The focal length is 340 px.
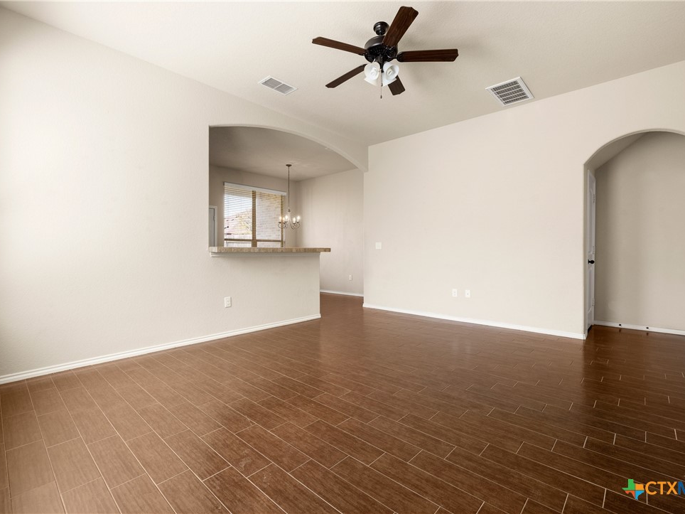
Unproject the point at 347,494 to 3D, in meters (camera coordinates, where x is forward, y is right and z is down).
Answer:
(1.49, 0.02, 1.03)

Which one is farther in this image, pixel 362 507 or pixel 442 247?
pixel 442 247

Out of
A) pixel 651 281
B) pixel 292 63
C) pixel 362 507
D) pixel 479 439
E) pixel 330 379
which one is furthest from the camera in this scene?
pixel 651 281

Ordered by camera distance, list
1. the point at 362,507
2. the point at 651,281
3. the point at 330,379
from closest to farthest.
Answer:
1. the point at 362,507
2. the point at 330,379
3. the point at 651,281

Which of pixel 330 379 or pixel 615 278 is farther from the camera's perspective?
pixel 615 278

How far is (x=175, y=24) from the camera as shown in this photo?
2.91 meters

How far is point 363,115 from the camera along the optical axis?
4841 millimetres

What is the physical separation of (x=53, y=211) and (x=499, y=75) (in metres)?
4.53

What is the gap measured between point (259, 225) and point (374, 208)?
3.58m

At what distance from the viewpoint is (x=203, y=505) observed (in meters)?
1.42

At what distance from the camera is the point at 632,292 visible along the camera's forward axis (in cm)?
480

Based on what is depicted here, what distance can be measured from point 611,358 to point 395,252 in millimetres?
3250

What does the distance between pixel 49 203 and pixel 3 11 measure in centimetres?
152

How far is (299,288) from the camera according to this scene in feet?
16.8

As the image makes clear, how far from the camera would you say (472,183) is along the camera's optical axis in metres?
5.02

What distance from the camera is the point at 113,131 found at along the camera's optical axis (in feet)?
10.7

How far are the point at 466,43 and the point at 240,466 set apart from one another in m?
3.70

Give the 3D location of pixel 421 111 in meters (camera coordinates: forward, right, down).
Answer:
(4.71, 1.08, -1.98)

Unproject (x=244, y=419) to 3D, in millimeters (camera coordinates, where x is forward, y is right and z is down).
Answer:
(2135, -607, 1009)

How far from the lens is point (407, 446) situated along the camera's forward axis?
1853 mm

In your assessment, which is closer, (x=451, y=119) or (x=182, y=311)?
(x=182, y=311)

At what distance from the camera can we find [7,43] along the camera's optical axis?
273cm

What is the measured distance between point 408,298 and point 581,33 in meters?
3.93
